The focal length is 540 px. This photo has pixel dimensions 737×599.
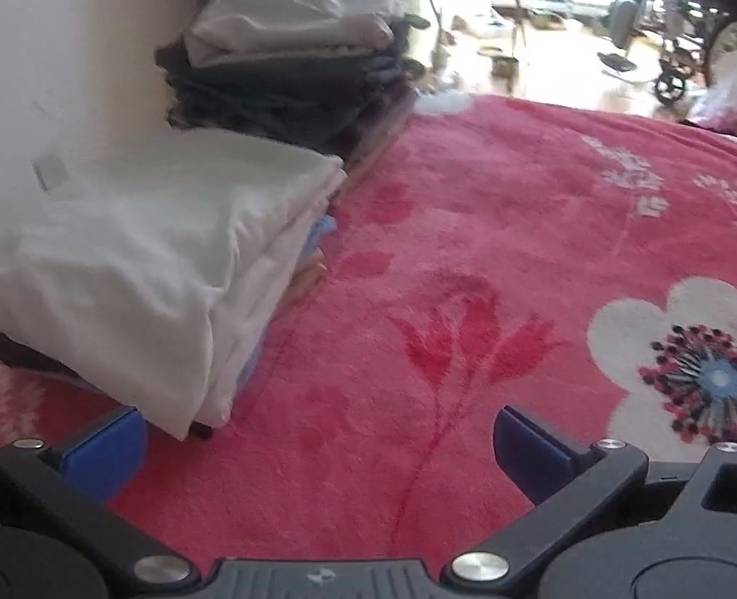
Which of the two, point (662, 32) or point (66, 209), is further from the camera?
point (662, 32)

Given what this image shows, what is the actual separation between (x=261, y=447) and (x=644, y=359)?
307 millimetres

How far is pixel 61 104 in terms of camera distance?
1133 mm

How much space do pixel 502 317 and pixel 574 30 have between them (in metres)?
2.885

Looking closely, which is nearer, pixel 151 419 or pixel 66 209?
pixel 151 419

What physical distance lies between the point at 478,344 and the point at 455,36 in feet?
8.594

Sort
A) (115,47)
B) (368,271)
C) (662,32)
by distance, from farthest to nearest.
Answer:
1. (662,32)
2. (115,47)
3. (368,271)

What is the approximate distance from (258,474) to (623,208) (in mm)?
467

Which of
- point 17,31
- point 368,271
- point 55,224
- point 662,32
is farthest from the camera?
point 662,32

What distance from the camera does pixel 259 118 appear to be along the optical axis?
0.552 m

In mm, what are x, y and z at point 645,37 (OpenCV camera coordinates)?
(1284, -1168, 2051)

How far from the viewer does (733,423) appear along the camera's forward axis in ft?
1.123

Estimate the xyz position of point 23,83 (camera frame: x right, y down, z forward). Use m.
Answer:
(-0.794, -0.499, 1.011)

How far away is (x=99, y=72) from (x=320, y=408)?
4.096ft

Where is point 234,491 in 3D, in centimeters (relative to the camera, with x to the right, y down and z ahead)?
(-8.9, 13.0, 34.6)

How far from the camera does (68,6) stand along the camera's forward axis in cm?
105.5

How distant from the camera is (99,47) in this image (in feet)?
3.891

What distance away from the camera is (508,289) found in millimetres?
480

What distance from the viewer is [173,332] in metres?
0.328

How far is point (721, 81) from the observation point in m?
1.536

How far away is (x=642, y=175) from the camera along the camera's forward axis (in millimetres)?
597

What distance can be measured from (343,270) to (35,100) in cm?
103.2

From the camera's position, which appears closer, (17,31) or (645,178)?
(645,178)
